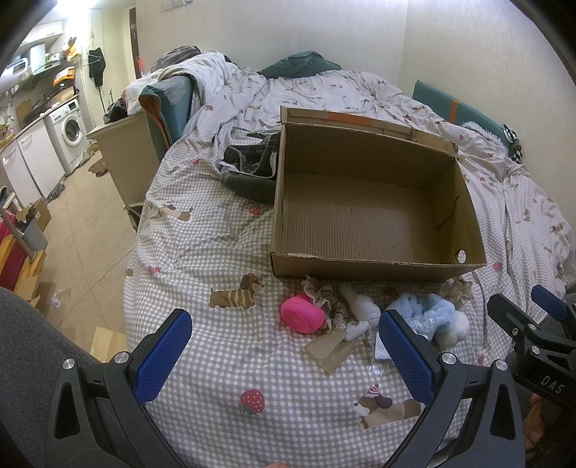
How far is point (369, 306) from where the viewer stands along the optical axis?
0.739 feet

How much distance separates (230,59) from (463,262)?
172.8 centimetres

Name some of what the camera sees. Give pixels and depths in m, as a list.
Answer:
- pink toy [301, 317]: 0.219 m

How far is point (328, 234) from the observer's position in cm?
31.6

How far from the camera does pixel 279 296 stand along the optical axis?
0.855ft

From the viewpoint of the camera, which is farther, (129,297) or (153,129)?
(153,129)

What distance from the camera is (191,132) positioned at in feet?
1.62

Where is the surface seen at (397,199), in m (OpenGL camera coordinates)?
(0.194, 0.078, -0.343)

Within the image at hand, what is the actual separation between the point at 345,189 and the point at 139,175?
0.83 metres

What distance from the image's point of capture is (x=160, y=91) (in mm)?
370

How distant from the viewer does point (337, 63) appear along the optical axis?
1.21 meters

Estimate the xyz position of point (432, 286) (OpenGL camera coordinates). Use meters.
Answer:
(0.220, -0.061, -0.276)

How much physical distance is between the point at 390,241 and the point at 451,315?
0.16m

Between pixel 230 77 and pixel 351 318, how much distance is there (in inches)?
48.83

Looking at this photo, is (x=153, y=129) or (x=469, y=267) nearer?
(x=469, y=267)

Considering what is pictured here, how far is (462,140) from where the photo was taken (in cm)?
66.2

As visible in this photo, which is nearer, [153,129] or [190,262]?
[190,262]

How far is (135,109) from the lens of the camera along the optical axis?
48.6 centimetres
